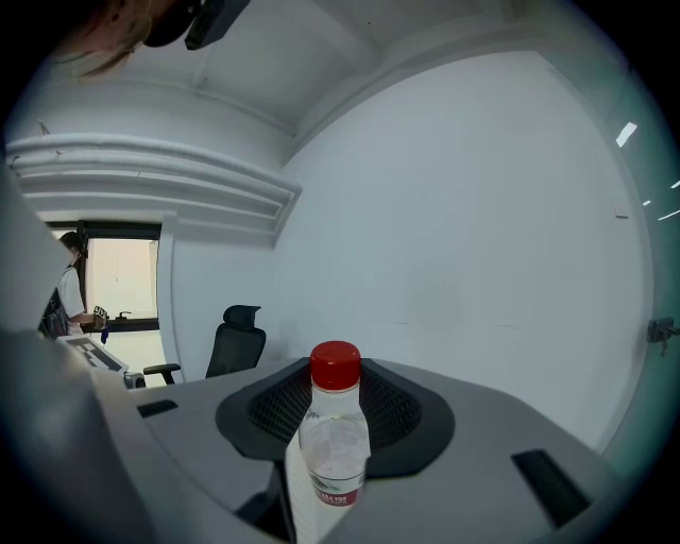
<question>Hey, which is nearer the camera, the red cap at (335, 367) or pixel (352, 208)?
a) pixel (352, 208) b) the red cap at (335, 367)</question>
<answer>b</answer>
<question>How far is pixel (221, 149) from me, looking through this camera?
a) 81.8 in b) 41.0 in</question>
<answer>b</answer>
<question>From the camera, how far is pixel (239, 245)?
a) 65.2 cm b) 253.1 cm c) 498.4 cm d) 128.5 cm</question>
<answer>d</answer>
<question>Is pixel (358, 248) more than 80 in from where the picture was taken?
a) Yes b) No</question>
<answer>b</answer>
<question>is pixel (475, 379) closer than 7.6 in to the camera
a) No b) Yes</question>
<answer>a</answer>
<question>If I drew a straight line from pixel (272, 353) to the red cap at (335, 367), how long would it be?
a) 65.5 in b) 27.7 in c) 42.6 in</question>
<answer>a</answer>
